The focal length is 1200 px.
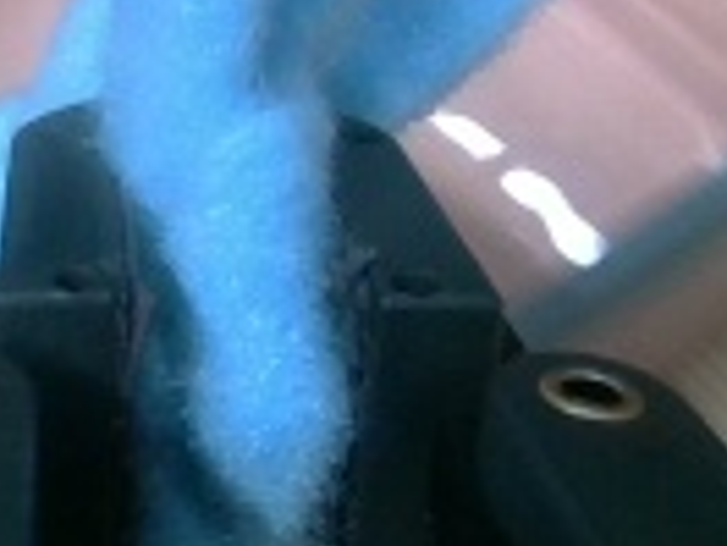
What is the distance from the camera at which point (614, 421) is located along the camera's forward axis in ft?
0.245

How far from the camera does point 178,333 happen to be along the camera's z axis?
3.34 inches

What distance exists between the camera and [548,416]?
7.4 centimetres

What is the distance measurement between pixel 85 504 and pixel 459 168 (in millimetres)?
190

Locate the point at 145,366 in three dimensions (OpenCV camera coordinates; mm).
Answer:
(-15, 7, 85)

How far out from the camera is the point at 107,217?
0.282ft

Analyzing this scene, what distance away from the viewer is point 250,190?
8.7 centimetres

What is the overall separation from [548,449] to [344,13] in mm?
46

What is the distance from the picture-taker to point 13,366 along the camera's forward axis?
71mm

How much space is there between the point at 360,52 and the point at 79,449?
4.8 centimetres

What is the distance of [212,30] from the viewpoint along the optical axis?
0.282 feet

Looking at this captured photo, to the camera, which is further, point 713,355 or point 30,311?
point 713,355

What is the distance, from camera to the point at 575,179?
258 millimetres

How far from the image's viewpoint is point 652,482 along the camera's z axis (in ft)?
0.228

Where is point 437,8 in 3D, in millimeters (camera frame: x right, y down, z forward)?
(6, -24, 113)

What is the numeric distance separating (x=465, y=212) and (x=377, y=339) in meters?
0.178

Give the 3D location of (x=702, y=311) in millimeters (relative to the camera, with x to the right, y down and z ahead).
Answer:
(55, 6, 222)

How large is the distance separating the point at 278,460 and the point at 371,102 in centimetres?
4.0
